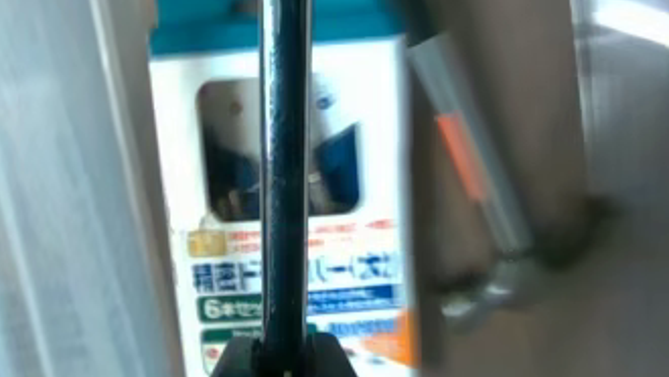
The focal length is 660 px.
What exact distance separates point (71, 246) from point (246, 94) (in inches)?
3.54

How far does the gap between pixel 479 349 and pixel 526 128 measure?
0.274ft

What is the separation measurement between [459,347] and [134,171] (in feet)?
0.44

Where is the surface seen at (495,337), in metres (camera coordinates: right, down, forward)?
(0.058, 0.054, 0.252)

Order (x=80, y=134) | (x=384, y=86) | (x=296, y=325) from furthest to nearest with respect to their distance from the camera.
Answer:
(x=80, y=134), (x=384, y=86), (x=296, y=325)

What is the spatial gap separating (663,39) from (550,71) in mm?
39

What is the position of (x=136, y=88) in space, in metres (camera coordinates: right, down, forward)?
(-0.068, -0.034, 0.219)

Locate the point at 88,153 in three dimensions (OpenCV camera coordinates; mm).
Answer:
(-87, -12, 224)

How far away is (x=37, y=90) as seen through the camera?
0.22 meters

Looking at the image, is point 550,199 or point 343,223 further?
point 550,199

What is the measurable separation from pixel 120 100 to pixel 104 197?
0.04m

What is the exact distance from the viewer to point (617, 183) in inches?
9.50

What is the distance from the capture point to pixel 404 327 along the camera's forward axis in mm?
221

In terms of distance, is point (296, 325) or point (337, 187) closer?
point (296, 325)

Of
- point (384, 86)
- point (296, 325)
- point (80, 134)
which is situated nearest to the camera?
point (296, 325)

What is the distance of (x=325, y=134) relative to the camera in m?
0.20

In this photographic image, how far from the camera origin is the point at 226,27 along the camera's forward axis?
0.20 m

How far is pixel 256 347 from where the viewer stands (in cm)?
8.7

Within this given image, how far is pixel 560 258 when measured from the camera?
0.25 m

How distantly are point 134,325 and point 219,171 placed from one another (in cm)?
7.6

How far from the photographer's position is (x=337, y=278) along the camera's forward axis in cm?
21.4

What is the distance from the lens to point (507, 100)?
0.23 meters
